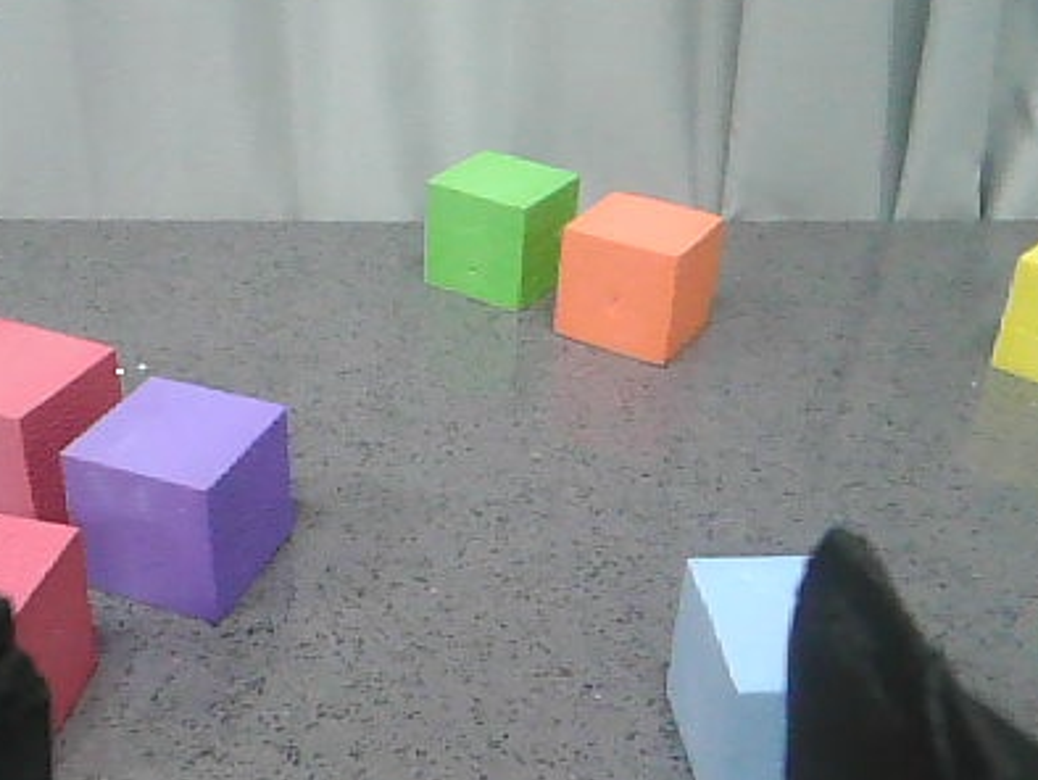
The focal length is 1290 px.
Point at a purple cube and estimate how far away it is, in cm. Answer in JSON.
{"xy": [177, 480], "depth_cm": 44.4}
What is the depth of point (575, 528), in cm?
52.5
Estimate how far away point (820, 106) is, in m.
0.756
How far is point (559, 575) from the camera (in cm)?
49.9
